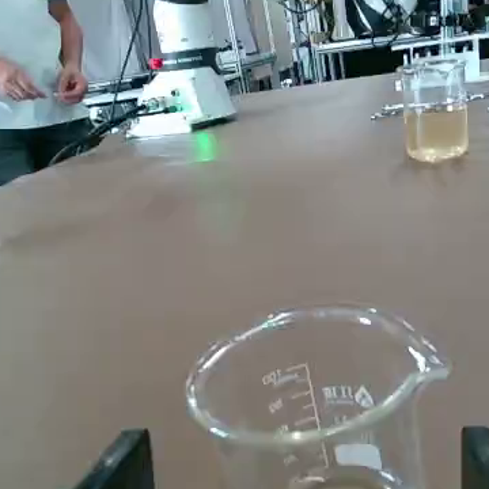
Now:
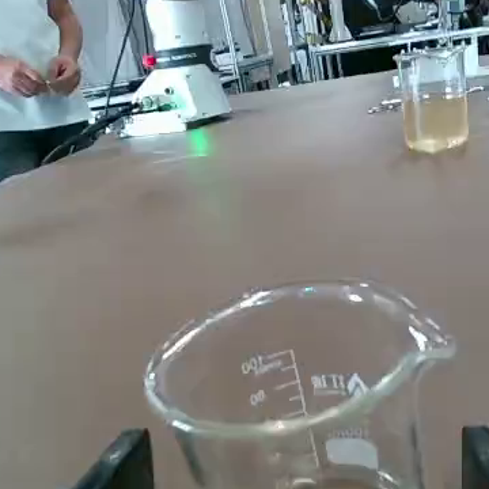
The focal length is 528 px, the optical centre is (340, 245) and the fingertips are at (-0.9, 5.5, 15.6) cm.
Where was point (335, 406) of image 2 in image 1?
[346, 419]
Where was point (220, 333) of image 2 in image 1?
[246, 349]
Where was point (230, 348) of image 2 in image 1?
[254, 362]
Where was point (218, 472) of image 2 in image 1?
[243, 470]
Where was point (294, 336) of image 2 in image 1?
[310, 352]
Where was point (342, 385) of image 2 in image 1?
[350, 395]
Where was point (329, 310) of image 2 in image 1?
[341, 331]
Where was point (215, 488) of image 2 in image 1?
[241, 485]
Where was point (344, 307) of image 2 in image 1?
[354, 329]
